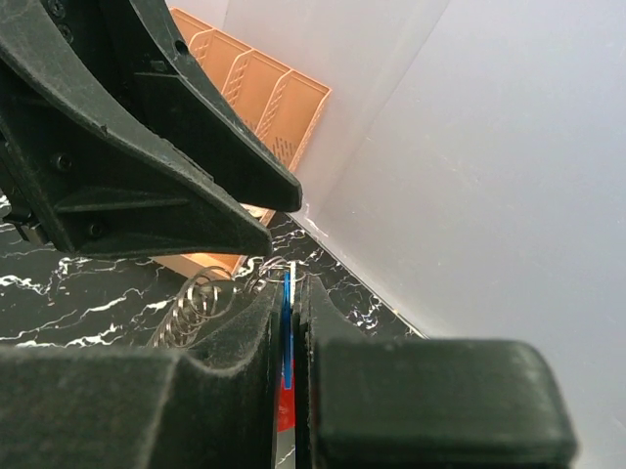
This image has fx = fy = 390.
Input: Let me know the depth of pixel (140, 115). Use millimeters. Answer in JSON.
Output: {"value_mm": 170}
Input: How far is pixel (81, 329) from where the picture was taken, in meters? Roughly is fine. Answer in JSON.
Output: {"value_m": 0.50}
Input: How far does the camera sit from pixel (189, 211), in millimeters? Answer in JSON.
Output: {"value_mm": 147}
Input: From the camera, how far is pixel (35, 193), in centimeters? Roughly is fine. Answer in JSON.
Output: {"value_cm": 14}
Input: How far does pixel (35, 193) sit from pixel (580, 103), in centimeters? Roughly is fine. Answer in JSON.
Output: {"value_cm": 63}
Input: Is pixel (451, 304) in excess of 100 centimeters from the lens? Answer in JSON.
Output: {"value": false}
